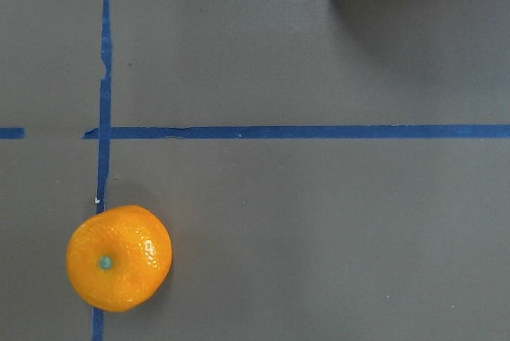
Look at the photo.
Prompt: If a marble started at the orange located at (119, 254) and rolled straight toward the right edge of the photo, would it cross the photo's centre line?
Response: Yes

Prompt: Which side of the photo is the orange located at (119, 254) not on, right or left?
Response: Right

